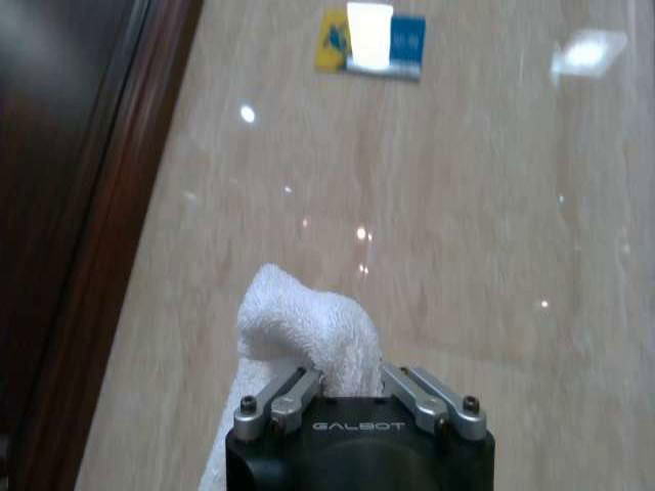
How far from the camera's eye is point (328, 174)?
340 mm

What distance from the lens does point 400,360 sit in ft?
0.965

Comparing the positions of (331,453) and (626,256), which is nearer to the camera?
(331,453)

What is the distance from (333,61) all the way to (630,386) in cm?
35.4

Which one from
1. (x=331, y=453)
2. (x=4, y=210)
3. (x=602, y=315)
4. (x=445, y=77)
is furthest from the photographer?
(x=4, y=210)

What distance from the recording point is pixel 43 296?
17.37 inches

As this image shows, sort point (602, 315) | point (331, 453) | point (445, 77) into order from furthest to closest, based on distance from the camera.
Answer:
point (445, 77) → point (602, 315) → point (331, 453)

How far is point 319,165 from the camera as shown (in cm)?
34.3

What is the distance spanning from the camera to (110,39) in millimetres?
526

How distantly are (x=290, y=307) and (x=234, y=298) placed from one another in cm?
16.4

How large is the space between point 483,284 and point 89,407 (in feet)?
1.231

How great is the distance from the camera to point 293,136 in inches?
13.98

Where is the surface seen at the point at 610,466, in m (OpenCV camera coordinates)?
(0.221, 0.127, 0.258)

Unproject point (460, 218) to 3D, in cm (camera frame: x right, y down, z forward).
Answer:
(12.4, -2.4, 31.3)

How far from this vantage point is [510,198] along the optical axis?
1.019ft

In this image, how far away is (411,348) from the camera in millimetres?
295

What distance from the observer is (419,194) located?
1.061 ft

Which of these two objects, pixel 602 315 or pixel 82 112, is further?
pixel 82 112

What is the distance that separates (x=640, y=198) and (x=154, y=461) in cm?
47.7

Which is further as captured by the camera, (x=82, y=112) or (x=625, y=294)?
(x=82, y=112)

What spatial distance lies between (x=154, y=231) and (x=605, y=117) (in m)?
0.460

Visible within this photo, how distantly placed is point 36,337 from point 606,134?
25.94 inches

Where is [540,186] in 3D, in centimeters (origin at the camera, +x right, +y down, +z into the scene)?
(19.9, -4.6, 30.9)
